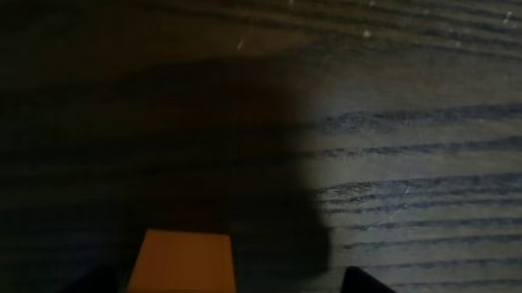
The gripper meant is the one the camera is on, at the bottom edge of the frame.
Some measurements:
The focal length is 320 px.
The orange cube @ [181, 289] sits 3 in from the camera.
